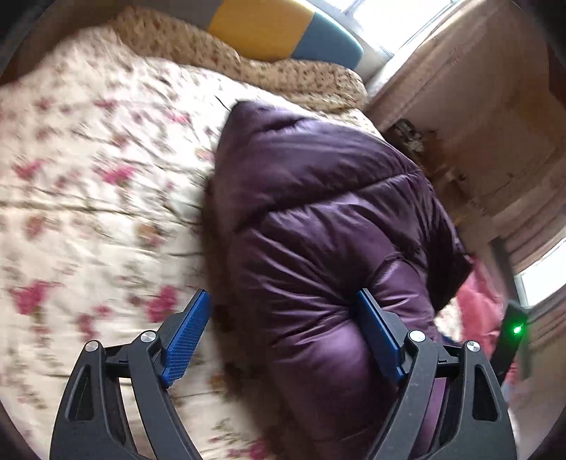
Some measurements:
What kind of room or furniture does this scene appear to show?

A bed in a bedroom

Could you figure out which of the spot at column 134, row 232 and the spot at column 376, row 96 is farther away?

spot at column 376, row 96

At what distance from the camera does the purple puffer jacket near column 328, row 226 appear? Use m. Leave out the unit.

0.113

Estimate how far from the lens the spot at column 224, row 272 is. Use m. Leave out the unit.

0.143

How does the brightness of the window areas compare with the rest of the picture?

The window areas are very bright and washed out, while the rest is more softly lit.

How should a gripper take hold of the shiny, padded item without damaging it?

Pinch a fold of the fabric gently but firmly, and lift slowly so that it doesn't slip or snag.

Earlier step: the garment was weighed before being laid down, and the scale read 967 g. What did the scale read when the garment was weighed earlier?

The scale read 967 g.

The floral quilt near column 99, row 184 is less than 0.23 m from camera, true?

Yes.

